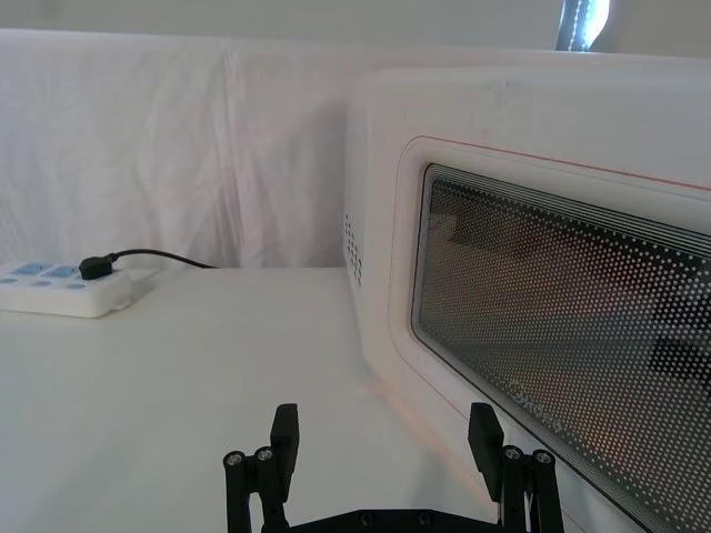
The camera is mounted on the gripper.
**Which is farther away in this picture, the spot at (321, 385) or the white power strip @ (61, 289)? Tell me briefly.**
My answer is the white power strip @ (61, 289).

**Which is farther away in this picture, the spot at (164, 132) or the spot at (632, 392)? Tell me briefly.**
My answer is the spot at (164, 132).

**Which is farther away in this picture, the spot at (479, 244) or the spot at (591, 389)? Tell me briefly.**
My answer is the spot at (479, 244).

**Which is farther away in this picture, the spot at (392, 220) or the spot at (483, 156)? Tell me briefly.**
My answer is the spot at (392, 220).

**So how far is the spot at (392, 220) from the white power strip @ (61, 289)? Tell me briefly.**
They're about 15 inches apart.

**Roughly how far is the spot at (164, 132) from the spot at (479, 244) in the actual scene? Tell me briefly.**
It's about 21 inches.

